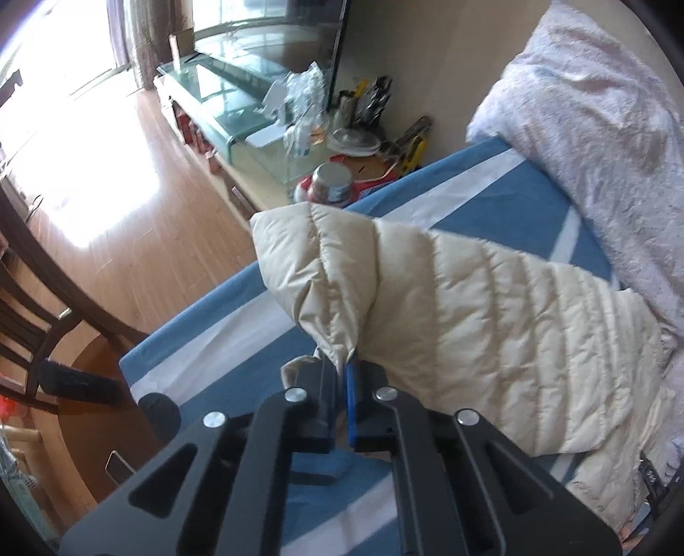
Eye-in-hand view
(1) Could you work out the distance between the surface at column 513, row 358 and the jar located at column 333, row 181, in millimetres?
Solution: Roughly 458 mm
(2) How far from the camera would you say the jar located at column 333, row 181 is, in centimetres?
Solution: Roughly 50.8 cm
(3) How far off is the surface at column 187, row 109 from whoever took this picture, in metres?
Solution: Roughly 0.756 m
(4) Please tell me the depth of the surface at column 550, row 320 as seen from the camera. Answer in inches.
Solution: Roughly 6.4 in
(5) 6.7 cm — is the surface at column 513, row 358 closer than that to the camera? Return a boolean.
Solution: False
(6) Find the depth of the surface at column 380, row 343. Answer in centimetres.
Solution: Roughly 14.0 cm
